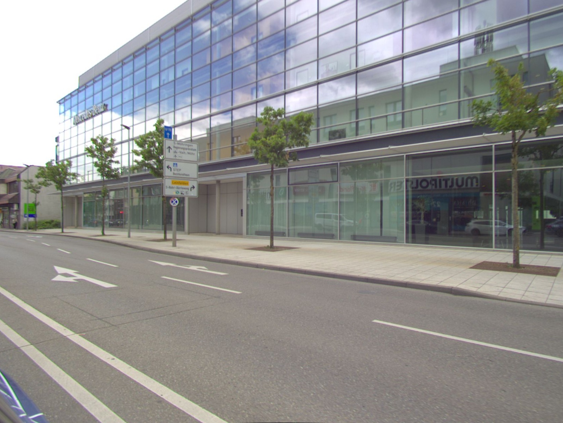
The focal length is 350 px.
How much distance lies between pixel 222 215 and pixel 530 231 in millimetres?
20181

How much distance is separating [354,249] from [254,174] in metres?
9.32

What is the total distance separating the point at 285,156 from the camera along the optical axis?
16102 millimetres

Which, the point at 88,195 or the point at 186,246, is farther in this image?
the point at 88,195

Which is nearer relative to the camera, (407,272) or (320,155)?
(407,272)

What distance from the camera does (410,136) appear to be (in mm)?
15976

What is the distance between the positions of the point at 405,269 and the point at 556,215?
675 cm

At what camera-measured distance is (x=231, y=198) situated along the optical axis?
2708 cm

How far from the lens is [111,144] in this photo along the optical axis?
29.8 meters

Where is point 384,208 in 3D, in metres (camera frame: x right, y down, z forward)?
(5.08, -0.14, 17.26)

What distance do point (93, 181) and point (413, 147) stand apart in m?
36.8

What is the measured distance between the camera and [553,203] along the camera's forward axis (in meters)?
12.5

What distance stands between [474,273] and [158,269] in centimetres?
913

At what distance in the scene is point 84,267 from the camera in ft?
37.9

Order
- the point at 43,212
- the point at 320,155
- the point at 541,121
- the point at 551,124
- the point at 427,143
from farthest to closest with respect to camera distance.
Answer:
1. the point at 43,212
2. the point at 320,155
3. the point at 427,143
4. the point at 541,121
5. the point at 551,124

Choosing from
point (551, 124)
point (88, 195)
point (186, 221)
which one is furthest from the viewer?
point (88, 195)

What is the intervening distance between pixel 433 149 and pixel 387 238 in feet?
14.6

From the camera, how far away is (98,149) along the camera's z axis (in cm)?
2881

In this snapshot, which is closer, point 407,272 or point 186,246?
point 407,272

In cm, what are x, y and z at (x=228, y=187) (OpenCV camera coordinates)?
(-408, -180, 2721)

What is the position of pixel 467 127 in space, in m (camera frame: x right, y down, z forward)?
(7.69, -3.37, 14.41)

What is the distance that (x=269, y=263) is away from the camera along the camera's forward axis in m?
12.3

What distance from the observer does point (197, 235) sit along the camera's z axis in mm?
28123
